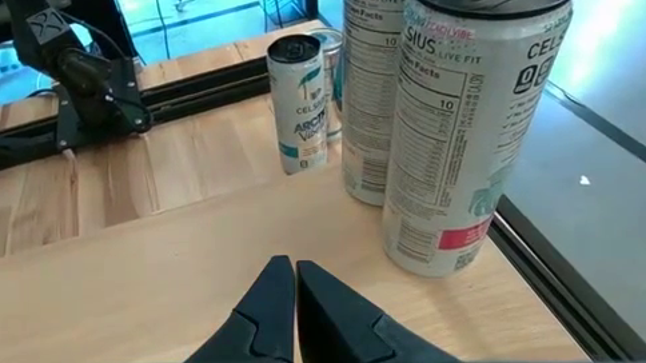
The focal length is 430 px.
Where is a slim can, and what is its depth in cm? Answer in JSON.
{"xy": [300, 99], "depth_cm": 44.1}
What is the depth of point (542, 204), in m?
1.482
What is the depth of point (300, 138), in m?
0.477
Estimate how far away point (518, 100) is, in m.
0.158
